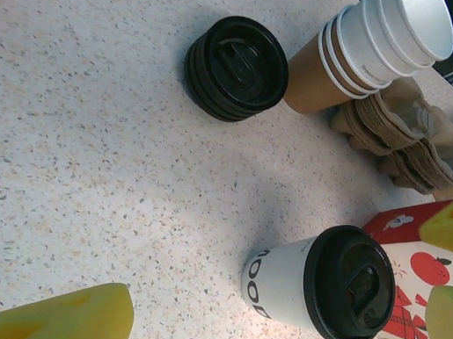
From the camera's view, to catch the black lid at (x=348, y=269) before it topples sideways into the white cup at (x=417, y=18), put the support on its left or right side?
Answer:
Right
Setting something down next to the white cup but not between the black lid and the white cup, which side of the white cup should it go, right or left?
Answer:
Right
